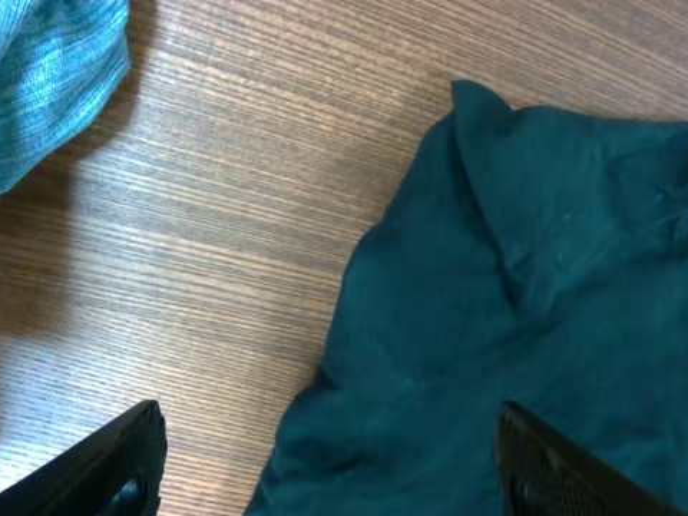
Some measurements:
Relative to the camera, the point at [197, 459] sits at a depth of 0.201m.
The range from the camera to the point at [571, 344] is 0.229m.
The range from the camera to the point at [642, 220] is 0.223m.
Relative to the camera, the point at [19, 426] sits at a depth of 0.184m.
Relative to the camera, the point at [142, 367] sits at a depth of 0.190m.
